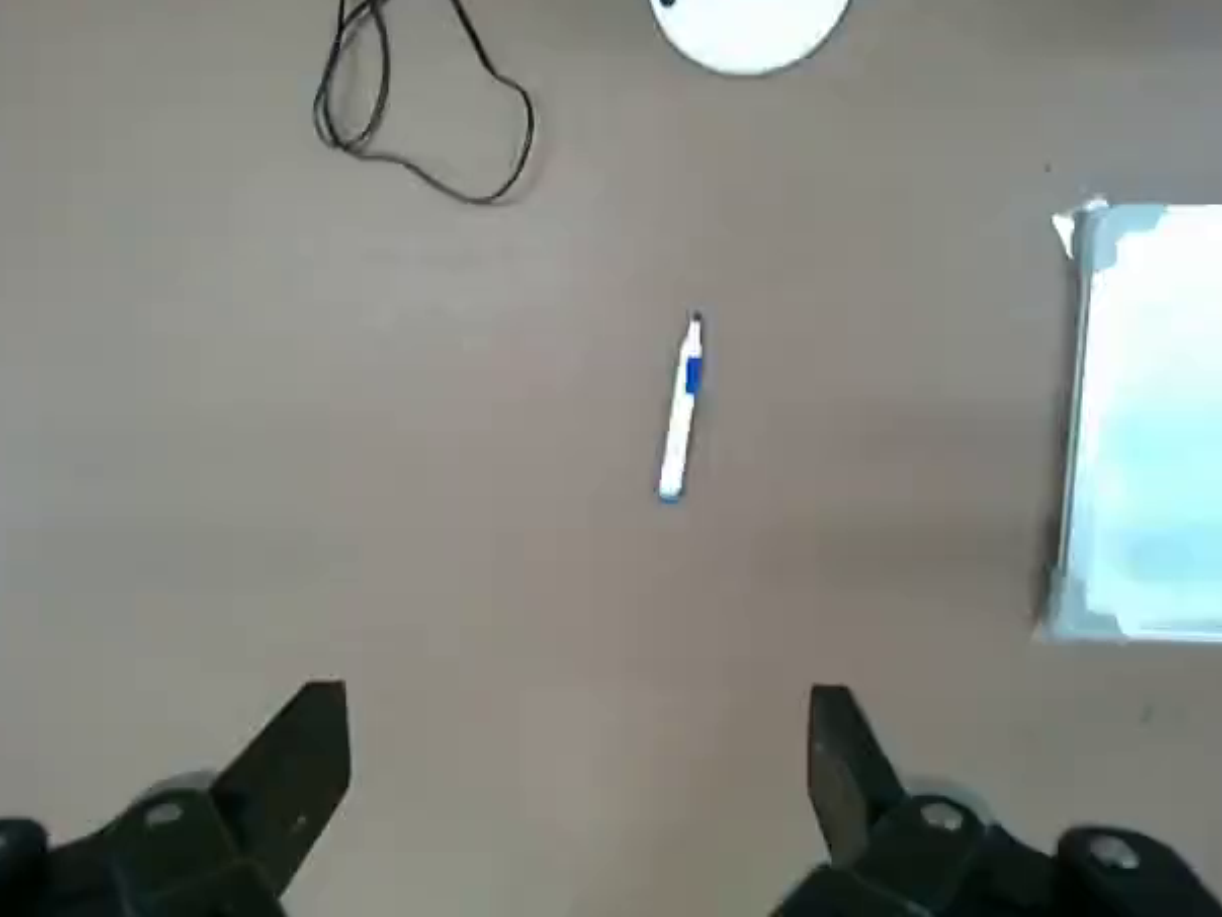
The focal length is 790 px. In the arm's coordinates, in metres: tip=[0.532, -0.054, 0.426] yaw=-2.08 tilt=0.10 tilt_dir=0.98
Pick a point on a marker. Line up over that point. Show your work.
Marker: pixel (690, 351)
Going straight down, the gripper lands at: (681, 444)
Gap right in the picture ≈ 0.007 m
Gap up in the picture ≈ 0.067 m
Picture right, in the arm's axes = (cos(yaw), sin(yaw)) = (cos(-2.08), sin(-2.08)) = (-0.487, -0.873)
Picture up, in the arm's axes = (-sin(yaw), cos(yaw)) = (0.873, -0.487)
Move = gap right × picture right + gap up × picture up = 0.007 × (-0.487, -0.873) + 0.067 × (0.873, -0.487) = (0.055, -0.039) m
New position = tip + move = (0.532, -0.054) + (0.055, -0.039) = (0.587, -0.093) m
Length of the move = √(0.055² + (-0.039)²) = 0.067 m
Lined up before the move (within 0.02 m)? 0.067 ≥ 0.02, so no
